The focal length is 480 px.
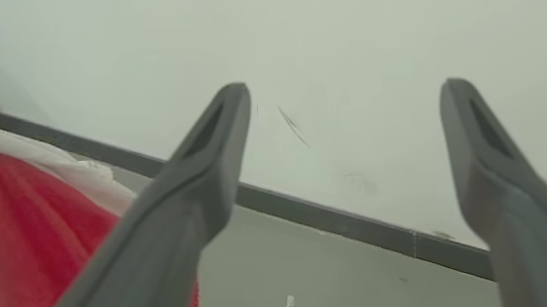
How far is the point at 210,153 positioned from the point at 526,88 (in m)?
0.379

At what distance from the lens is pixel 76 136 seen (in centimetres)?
87.5

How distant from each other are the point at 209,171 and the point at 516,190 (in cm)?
5.0

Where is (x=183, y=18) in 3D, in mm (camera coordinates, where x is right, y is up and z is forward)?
(-104, 158, 562)

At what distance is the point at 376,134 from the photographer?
513 mm

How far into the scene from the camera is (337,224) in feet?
2.101

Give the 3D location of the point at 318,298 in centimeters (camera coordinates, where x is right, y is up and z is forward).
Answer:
(5.8, -17.4, 61.2)

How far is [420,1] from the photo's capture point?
391mm

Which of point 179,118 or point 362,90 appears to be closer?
point 362,90

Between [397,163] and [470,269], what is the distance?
0.159 metres

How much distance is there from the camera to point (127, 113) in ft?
2.453

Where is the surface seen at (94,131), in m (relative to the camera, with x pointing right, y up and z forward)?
(-0.293, 0.038, 0.833)

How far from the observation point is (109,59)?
0.691 m

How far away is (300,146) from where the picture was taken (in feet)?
1.931

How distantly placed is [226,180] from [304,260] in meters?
0.590

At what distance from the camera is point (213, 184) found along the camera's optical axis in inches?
3.37

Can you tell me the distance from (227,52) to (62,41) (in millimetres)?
315

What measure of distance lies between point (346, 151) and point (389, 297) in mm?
185

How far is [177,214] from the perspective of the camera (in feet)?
0.264
